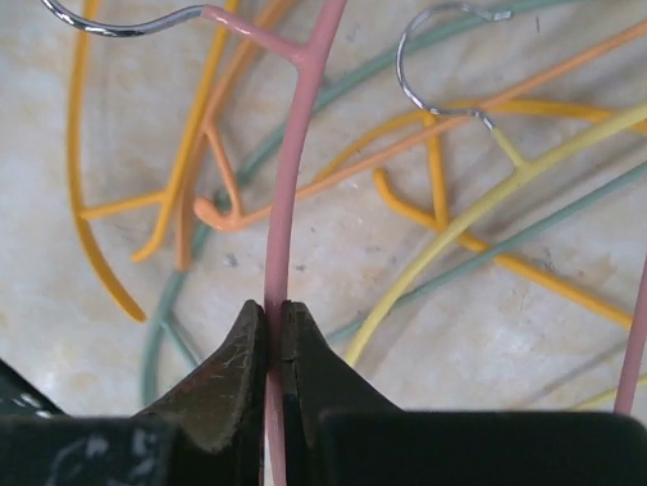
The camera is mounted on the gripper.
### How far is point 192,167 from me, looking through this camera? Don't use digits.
Thirty-two centimetres.

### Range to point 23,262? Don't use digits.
Thirty-six centimetres.

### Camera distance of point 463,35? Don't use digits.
Twenty-eight centimetres.

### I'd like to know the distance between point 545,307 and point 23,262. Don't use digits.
Thirty-three centimetres.

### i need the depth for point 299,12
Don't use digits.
Thirty centimetres.

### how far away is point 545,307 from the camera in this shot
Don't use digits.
Twenty-nine centimetres.

